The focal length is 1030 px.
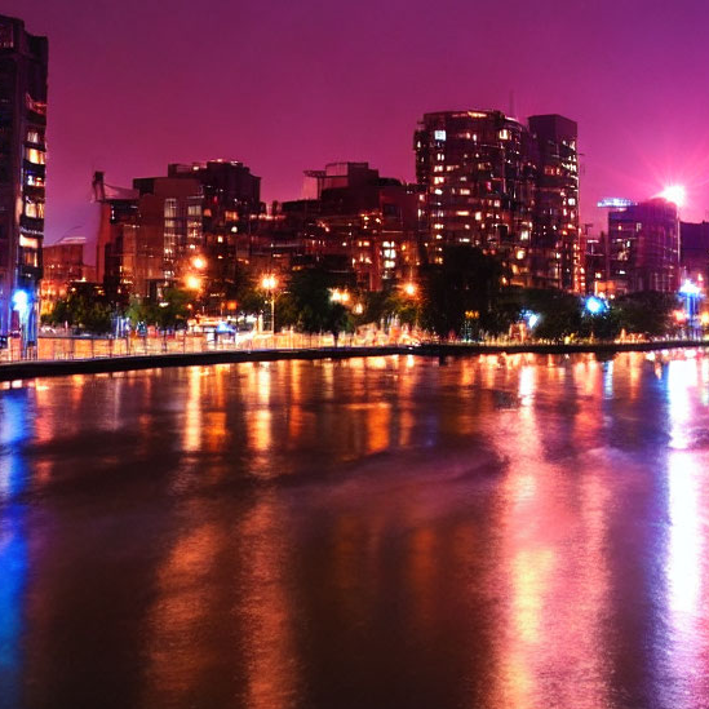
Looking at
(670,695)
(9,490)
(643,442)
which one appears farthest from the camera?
(643,442)

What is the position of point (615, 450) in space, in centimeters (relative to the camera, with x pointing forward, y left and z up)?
(1937, -492, -181)

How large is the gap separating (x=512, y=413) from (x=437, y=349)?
49801mm

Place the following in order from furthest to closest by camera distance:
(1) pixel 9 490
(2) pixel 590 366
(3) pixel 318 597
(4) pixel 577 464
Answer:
(2) pixel 590 366 > (4) pixel 577 464 > (1) pixel 9 490 > (3) pixel 318 597

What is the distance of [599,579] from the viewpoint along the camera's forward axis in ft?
31.4

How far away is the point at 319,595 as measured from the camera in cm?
902

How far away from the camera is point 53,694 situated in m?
6.64

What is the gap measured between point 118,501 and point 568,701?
858cm

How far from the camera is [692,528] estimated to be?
11.9 m

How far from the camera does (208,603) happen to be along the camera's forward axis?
8.79m

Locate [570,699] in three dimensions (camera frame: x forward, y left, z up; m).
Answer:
(6.50, -1.36, -2.18)

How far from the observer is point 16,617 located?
840 centimetres

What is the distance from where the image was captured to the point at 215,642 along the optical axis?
7691 millimetres

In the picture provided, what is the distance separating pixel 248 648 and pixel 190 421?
57.4 ft

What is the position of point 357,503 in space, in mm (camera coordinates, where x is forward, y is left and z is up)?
(13657, -37, -1961)

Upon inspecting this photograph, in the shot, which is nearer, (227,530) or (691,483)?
(227,530)

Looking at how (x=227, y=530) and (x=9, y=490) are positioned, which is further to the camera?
(x=9, y=490)

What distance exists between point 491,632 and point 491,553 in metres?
2.76

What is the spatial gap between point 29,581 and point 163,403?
67.3 feet

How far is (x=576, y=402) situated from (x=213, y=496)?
19.3m

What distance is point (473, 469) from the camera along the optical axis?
16.8 m

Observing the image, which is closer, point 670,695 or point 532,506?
point 670,695

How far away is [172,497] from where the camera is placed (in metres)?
14.1
